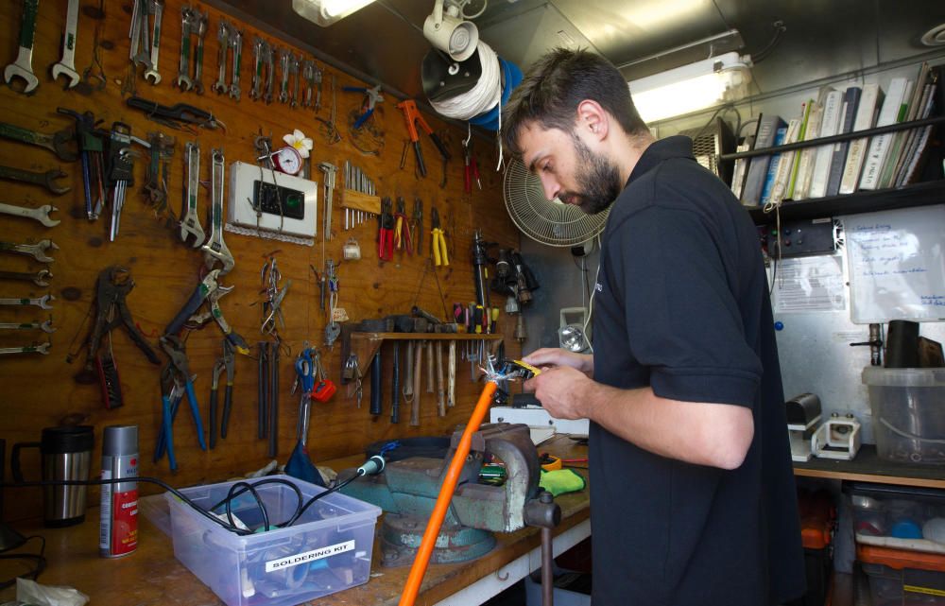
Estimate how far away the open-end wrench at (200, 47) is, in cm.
172.9
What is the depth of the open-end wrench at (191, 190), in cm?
165.9
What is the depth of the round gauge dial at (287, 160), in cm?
196.2
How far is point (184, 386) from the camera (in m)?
1.59
